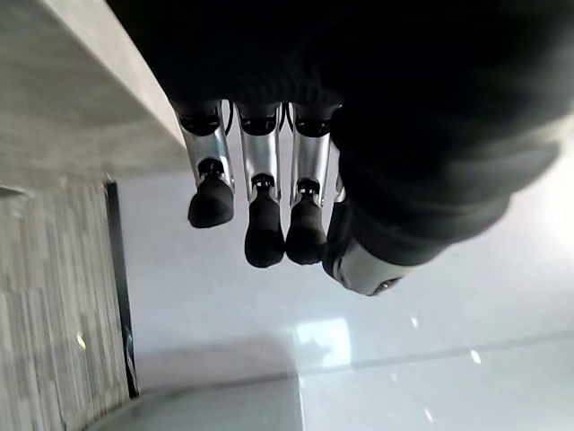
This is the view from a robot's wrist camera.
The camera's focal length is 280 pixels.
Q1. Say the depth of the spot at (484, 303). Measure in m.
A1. 1.27 m

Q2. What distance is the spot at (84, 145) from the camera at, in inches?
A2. 7 in

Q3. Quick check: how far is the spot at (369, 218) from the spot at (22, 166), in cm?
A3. 26 cm

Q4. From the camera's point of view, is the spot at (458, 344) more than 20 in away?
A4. yes

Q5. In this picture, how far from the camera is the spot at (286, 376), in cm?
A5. 122 cm

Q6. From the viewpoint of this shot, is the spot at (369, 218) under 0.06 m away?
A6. no

